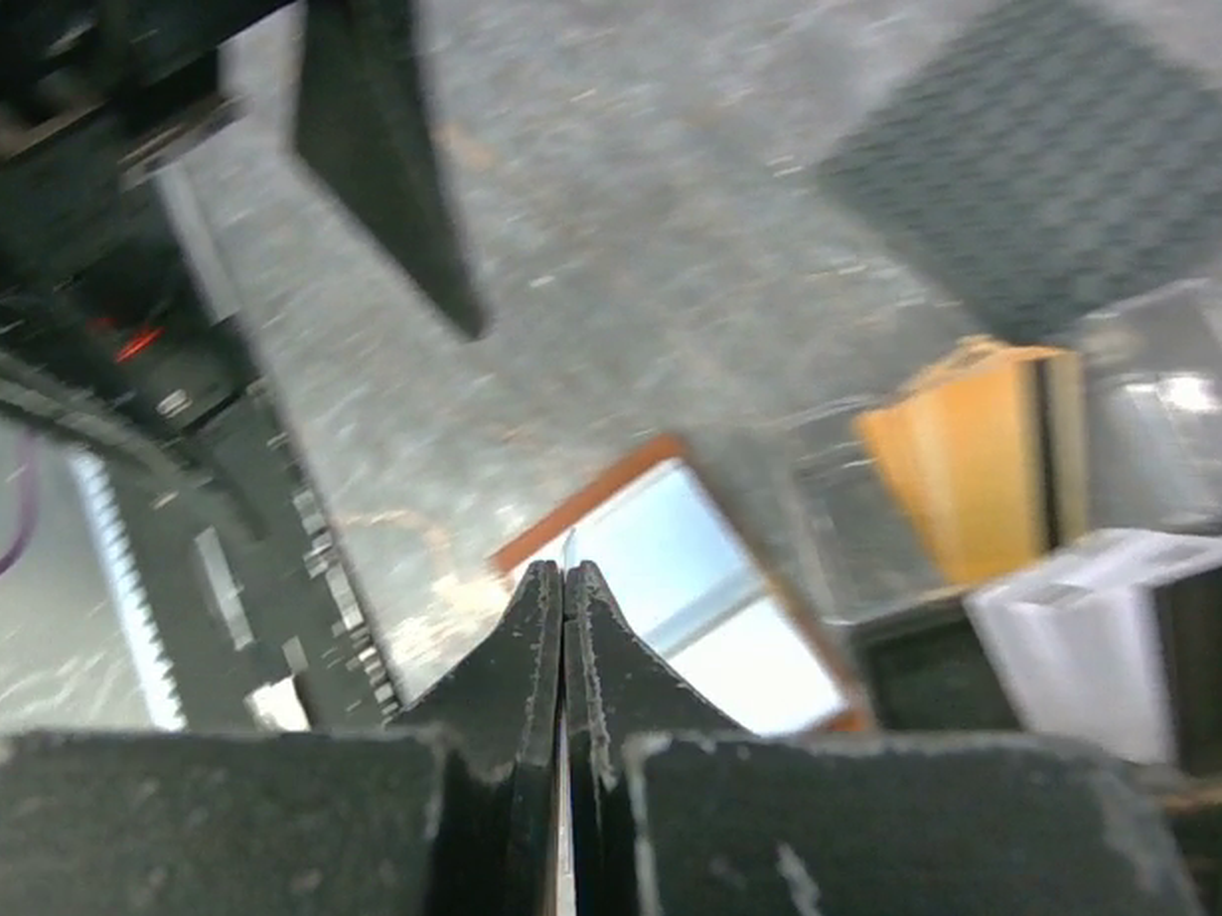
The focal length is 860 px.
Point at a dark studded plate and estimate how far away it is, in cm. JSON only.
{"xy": [1056, 159], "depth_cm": 37.1}
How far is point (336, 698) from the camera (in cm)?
43.1
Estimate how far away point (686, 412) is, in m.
0.41
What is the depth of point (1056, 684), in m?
0.31
